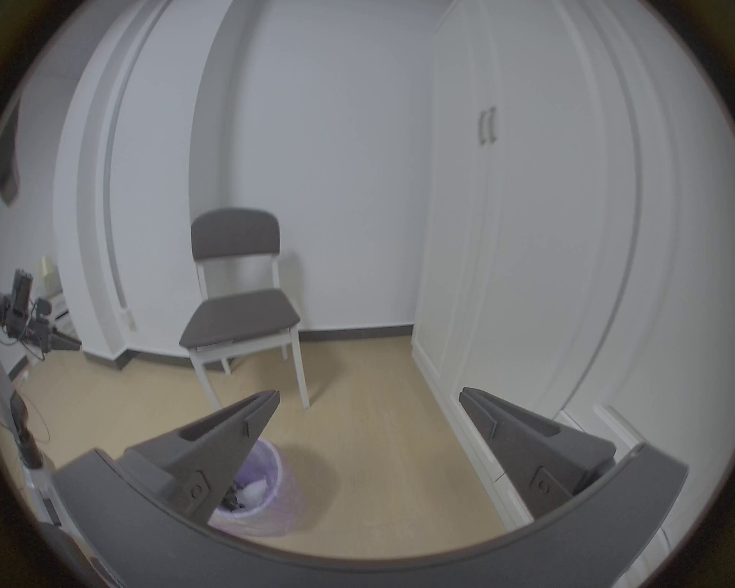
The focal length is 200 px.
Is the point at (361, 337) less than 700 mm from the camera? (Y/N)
N

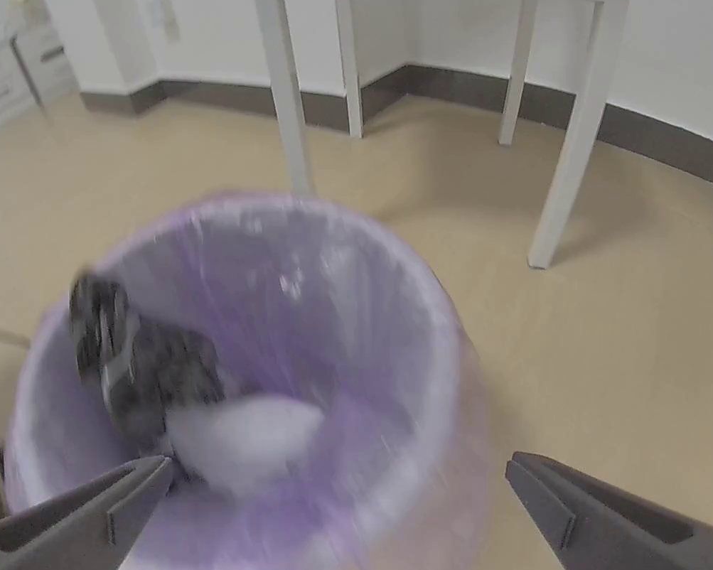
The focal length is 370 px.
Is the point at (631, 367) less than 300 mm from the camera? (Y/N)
N

